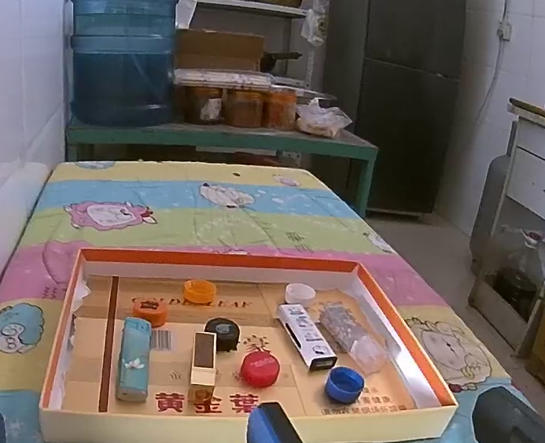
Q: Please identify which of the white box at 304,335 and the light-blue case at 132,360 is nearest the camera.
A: The light-blue case is closer to the camera.
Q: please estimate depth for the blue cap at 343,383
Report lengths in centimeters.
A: I'd estimate 36 centimeters.
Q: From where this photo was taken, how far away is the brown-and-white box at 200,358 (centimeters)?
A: 34 centimeters, roughly.
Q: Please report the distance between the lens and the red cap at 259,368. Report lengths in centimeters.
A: About 36 centimeters.
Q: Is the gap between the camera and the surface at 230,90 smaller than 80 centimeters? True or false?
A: False.
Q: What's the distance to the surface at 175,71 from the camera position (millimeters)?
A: The camera is 1202 millimeters from the surface at 175,71.
